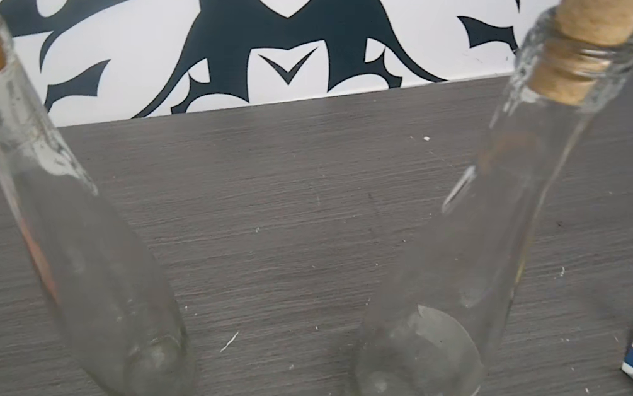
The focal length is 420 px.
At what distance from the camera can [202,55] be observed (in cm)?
57.1

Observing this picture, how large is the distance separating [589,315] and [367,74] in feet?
1.300

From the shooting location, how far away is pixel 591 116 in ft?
0.478

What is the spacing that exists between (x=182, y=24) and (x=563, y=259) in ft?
1.679

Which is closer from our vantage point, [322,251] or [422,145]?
[322,251]

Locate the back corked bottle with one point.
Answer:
(85, 270)

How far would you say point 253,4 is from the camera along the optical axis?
54.1 cm

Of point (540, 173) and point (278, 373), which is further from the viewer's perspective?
point (278, 373)

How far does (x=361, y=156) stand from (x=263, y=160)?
128mm

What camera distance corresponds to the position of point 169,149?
0.550 meters

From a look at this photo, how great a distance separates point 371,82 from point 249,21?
0.216 meters

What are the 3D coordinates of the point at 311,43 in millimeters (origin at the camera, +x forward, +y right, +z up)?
(602, -11, 206)

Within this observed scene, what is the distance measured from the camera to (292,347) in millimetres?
399

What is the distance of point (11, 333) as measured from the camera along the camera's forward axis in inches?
14.87

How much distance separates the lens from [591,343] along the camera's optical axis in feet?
1.413

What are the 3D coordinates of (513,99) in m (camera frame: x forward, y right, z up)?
(0.148, 0.062, 0.030)

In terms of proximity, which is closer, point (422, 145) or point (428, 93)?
point (422, 145)

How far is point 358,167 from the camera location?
0.552 metres
